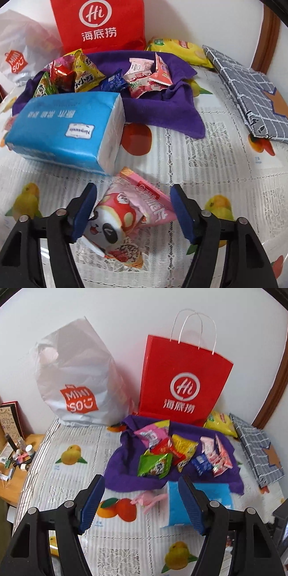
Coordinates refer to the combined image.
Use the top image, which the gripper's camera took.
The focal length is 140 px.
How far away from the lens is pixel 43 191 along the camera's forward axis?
0.433ft

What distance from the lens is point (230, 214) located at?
0.123 m

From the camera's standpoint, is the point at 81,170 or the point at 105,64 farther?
the point at 105,64

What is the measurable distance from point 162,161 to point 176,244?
3.82 inches

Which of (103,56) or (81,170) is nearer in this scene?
(81,170)

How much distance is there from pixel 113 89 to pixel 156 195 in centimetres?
17.7

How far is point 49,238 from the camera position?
0.140 feet

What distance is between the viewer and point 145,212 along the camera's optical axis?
0.094m

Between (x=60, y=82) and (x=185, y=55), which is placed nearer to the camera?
(x=60, y=82)

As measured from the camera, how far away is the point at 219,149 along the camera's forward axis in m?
0.171

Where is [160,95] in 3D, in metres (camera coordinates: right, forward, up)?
(0.028, 0.210, 0.079)

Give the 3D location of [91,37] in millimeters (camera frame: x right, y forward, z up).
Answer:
(-125, 250, 274)

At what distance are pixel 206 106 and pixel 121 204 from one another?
0.210 metres

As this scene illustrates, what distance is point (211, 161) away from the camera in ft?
0.529

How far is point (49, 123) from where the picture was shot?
11.6 centimetres

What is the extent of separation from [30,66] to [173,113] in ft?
1.395

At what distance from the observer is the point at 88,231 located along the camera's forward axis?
0.077 metres

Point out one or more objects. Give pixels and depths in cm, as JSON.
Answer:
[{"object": "worktop", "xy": [230, 168], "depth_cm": 15.5}, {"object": "pink snack", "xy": [131, 212], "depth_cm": 9.0}]
